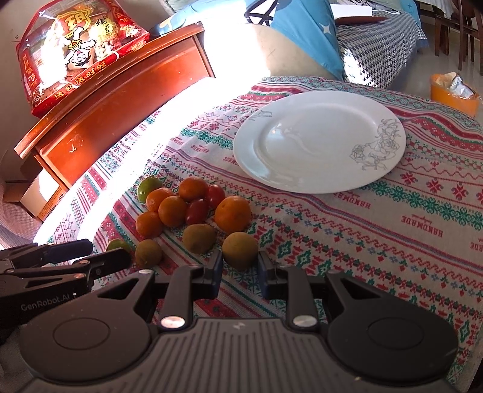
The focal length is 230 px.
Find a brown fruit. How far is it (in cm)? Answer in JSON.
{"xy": [240, 249], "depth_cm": 13.8}
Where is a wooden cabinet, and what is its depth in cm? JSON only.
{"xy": [120, 103], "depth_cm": 39.1}
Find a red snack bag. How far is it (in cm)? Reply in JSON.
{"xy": [75, 54], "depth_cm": 37.7}
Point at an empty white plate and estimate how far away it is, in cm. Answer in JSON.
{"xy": [320, 142], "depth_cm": 23.5}
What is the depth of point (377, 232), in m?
0.151
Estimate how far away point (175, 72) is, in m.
0.444
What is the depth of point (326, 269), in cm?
15.0
